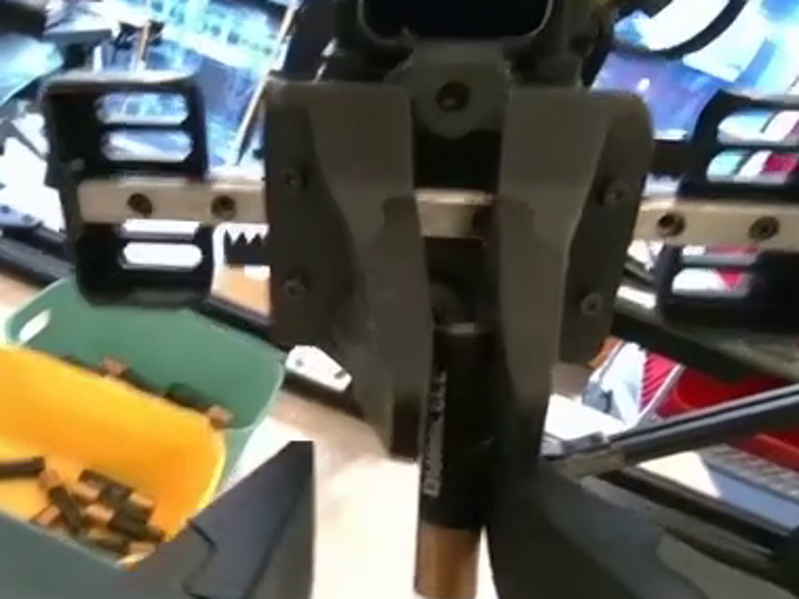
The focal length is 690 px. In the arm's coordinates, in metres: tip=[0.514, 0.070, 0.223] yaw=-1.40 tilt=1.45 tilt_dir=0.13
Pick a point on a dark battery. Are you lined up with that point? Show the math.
Dark battery: pixel (450, 465)
Going straight down, the gripper lands at: (381, 474)
Gap right in the image ≈ 0.006 m
Gap up in the image ≈ -0.008 m
Image right, in the arm's axes = (cos(yaw), sin(yaw)) = (cos(-1.40), sin(-1.40)) = (0.170, -0.985)
Image up, in the arm's axes = (-sin(yaw), cos(yaw)) = (0.985, 0.170)
Move = gap right * image right + gap up * image up = 0.006 * (0.170, -0.985) + (-0.008) * (0.985, 0.170) = (-0.007, -0.007) m
New position = tip + move = (0.514, 0.070) + (-0.007, -0.007) = (0.507, 0.063) m
Distance to move = sqrt((-0.007)^2 + (-0.007)^2) = 0.010 m
Lined up (within 0.02 m)? 0.010 < 0.02, so yes
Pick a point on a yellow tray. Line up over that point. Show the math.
Yellow tray: pixel (41, 443)
Going straight down, the gripper lands at: (381, 474)
Gap right in the image ≈ -0.107 m
Gap up in the image ≈ 0.225 m
Image right, in the arm's axes = (cos(yaw), sin(yaw)) = (cos(-1.40), sin(-1.40)) = (0.170, -0.985)
Image up, in the arm's axes = (-sin(yaw), cos(yaw)) = (0.985, 0.170)
Move = gap right * image right + gap up * image up = -0.107 * (0.170, -0.985) + 0.225 * (0.985, 0.170) = (0.203, 0.144) m
New position = tip + move = (0.514, 0.070) + (0.203, 0.144) = (0.717, 0.214) m
Distance to move = sqrt(0.203^2 + 0.144^2) = 0.249 m
Lined up already (within 0.02 m)? 0.249 >= 0.02, so no
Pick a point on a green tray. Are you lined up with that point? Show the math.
Green tray: pixel (197, 370)
Going straight down, the gripper lands at: (381, 474)
Gap right in the image ≈ -0.038 m
Gap up in the image ≈ 0.315 m
Image right, in the arm's axes = (cos(yaw), sin(yaw)) = (cos(-1.40), sin(-1.40)) = (0.170, -0.985)
Image up, in the arm's axes = (-sin(yaw), cos(yaw)) = (0.985, 0.170)
Move = gap right * image right + gap up * image up = -0.038 * (0.170, -0.985) + 0.315 * (0.985, 0.170) = (0.304, 0.091) m
New position = tip + move = (0.514, 0.070) + (0.304, 0.091) = (0.818, 0.161) m
Distance to move = sqrt(0.304^2 + 0.091^2) = 0.317 m
Lined up (within 0.02 m)? 0.317 >= 0.02, so no
